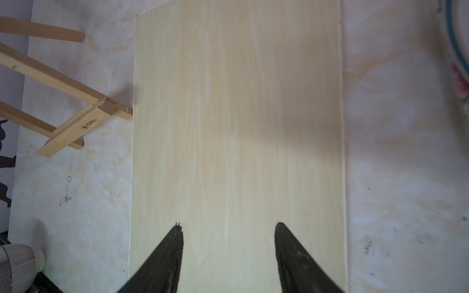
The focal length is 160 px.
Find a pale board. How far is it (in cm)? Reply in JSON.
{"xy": [238, 136], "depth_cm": 20.9}
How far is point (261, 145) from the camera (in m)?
0.197
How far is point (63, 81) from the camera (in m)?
0.224
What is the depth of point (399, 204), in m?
0.147
